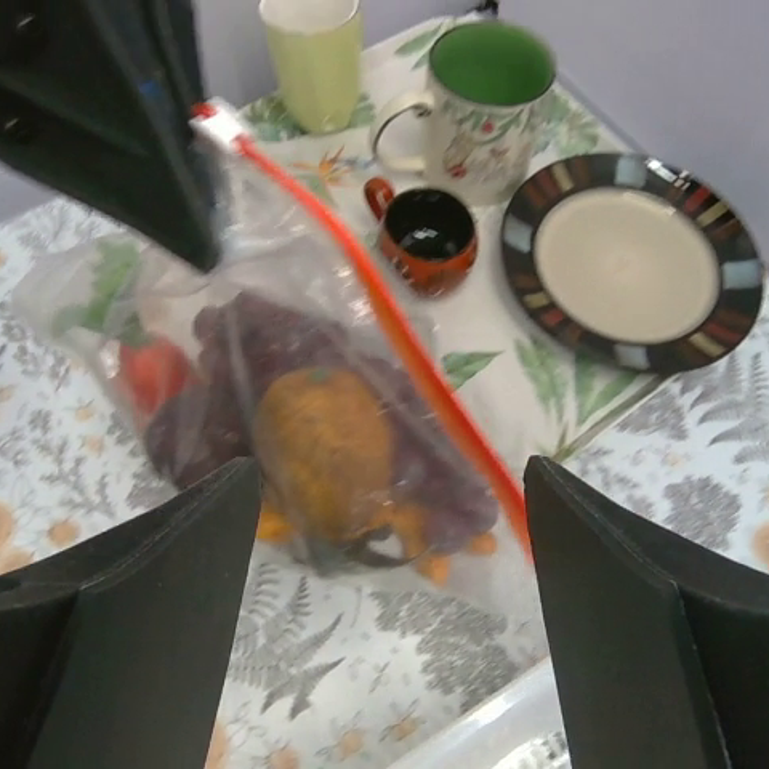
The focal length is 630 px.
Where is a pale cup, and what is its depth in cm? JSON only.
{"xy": [313, 55], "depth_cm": 51.8}
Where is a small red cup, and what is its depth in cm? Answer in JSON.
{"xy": [428, 241], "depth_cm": 52.5}
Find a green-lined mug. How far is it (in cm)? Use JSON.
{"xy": [484, 88], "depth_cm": 53.0}
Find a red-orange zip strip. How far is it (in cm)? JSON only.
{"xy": [383, 310], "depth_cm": 19.8}
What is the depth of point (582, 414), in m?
0.492
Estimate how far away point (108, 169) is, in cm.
18.2
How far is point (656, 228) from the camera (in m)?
0.555
